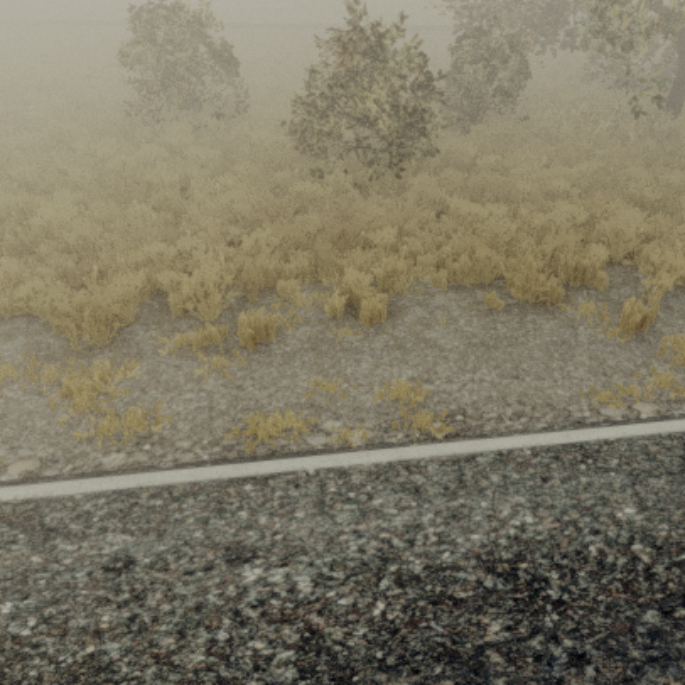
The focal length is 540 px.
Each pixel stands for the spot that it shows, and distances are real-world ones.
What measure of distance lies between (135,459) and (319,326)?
270cm

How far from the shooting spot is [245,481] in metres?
4.53

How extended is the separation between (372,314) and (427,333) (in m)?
0.74

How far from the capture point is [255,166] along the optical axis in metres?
11.0

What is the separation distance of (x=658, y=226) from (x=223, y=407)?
774cm

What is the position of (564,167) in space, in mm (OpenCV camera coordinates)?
(4677, -3657, 10982)

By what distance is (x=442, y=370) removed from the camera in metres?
5.96

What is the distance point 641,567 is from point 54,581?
13.3 feet

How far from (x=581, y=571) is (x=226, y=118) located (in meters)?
15.0

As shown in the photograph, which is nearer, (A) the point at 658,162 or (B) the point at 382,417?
(B) the point at 382,417

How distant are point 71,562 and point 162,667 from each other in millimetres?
1125

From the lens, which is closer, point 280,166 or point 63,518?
point 63,518

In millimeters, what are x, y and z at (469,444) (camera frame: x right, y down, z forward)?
(1164, 920, 4782)

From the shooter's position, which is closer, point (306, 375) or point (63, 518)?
point (63, 518)

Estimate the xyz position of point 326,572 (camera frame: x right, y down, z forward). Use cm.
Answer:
(-10, 159, 374)

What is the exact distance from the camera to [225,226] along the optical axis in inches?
352

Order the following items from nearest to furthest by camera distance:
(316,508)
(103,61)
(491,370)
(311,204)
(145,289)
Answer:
(316,508)
(491,370)
(145,289)
(311,204)
(103,61)

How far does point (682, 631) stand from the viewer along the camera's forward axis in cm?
323

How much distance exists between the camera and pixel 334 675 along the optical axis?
10.4ft

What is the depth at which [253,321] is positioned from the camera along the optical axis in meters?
6.40

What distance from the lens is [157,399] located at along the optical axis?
225 inches

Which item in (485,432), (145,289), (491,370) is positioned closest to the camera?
(485,432)

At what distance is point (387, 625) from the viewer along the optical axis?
339cm
